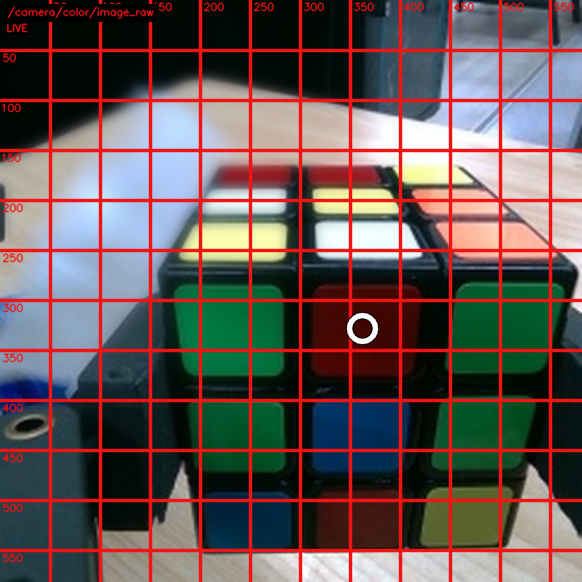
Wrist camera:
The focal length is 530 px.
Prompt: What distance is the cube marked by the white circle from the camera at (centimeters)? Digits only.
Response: 6.7

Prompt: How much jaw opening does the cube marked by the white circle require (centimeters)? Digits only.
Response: 5.3

